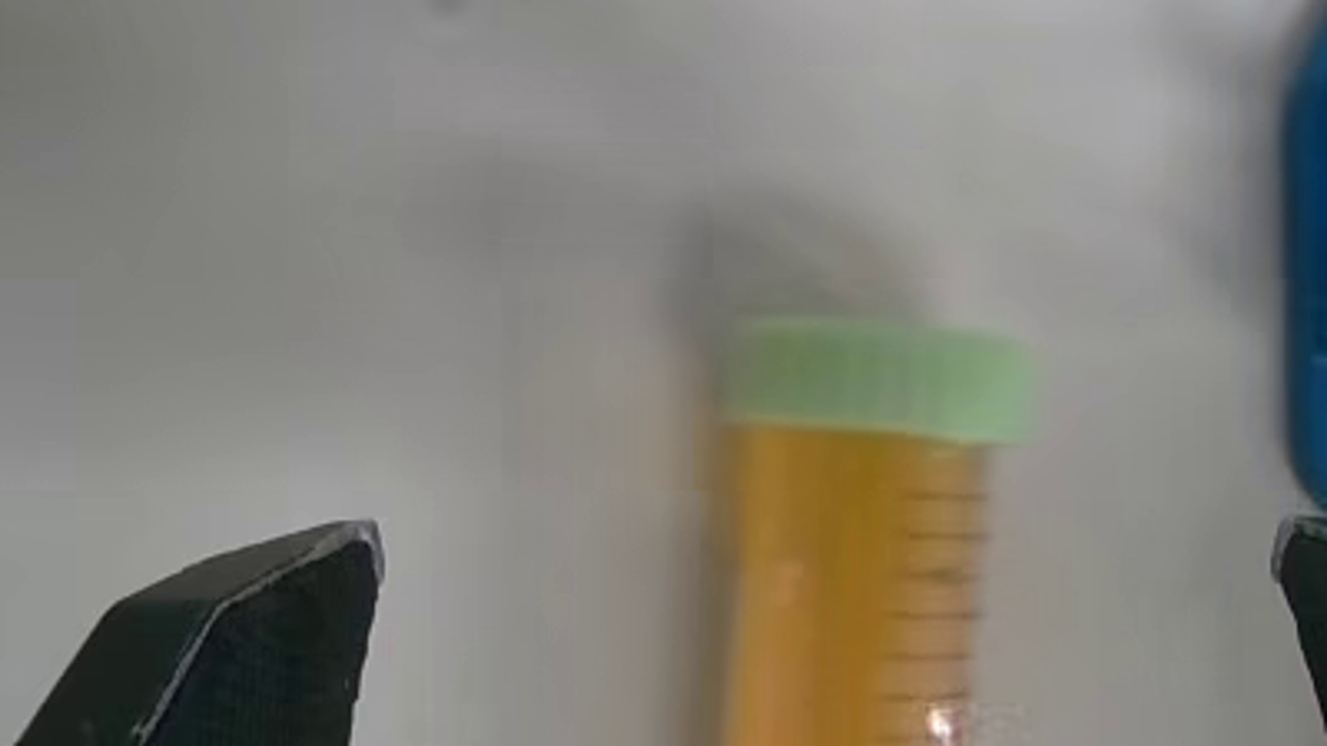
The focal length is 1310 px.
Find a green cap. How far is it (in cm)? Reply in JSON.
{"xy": [937, 386], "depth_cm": 14.6}
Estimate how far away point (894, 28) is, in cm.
17.8
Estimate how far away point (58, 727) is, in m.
0.066
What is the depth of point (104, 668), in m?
0.070
